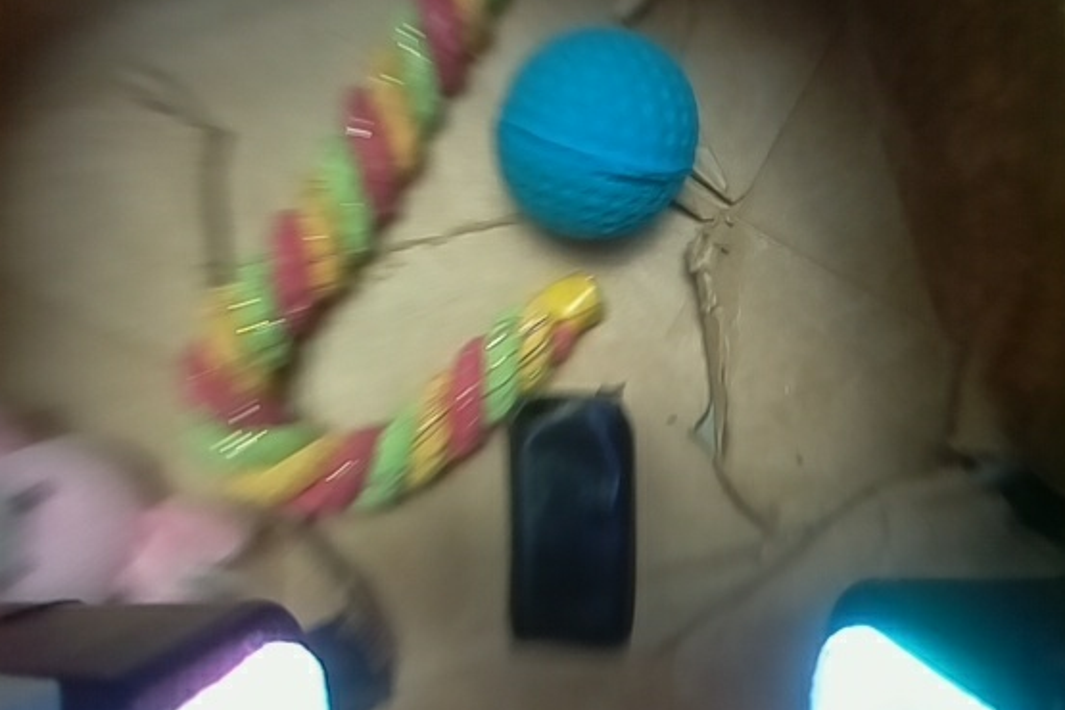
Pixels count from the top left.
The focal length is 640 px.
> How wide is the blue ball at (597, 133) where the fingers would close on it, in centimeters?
About 3.9cm.
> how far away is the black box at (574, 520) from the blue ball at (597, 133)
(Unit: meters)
Estimated: 0.070m.
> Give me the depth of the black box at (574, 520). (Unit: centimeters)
Estimated at 11.4cm.
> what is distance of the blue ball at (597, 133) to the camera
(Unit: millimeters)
That's 113mm.
